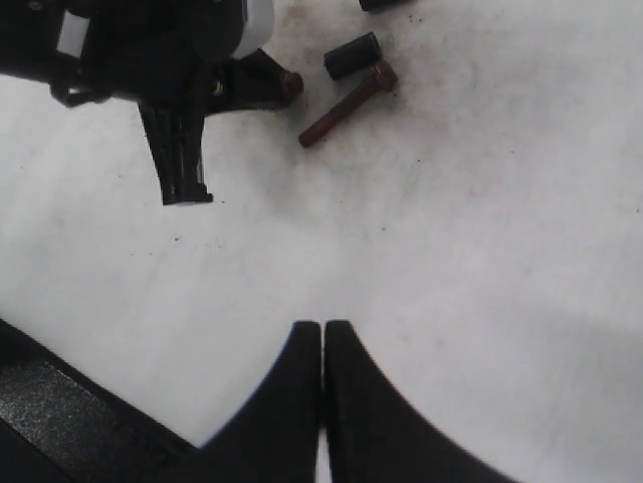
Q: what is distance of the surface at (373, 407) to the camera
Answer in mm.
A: about 79 millimeters
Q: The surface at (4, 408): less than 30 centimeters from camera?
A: no
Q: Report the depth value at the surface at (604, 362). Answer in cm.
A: about 24.3 centimeters
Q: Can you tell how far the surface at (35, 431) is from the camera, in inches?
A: about 15.5 inches
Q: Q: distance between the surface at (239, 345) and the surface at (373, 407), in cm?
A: about 26.6 centimeters
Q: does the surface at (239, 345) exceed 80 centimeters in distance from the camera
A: no
